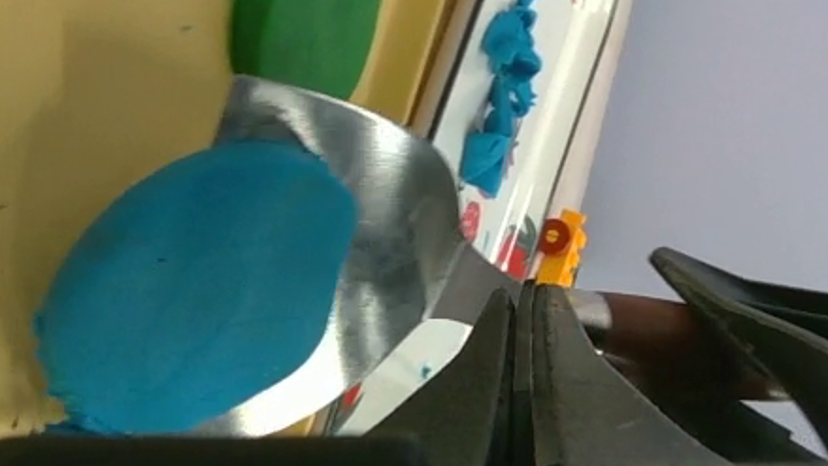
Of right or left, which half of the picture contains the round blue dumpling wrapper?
left

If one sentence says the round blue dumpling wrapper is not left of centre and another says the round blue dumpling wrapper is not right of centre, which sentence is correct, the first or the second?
the second

